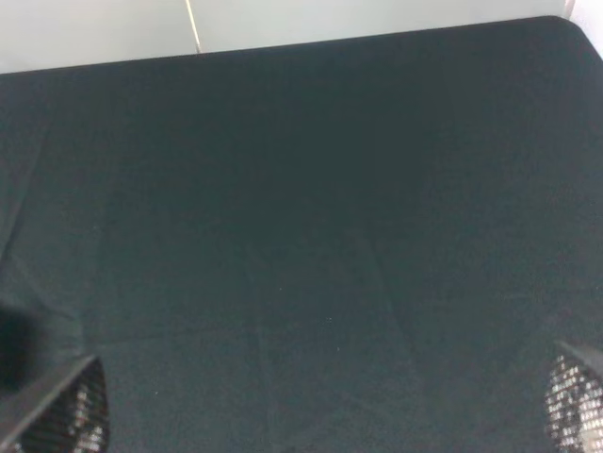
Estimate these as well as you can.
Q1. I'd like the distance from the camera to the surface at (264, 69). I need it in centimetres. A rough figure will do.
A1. 61 centimetres.

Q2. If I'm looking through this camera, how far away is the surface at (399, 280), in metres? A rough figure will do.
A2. 0.44 metres.

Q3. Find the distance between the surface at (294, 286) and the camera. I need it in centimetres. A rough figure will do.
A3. 44 centimetres.

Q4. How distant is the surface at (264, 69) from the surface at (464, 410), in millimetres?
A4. 399 millimetres.

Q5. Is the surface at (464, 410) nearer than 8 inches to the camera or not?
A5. Nope.

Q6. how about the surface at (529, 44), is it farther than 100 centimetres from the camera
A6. Nope.

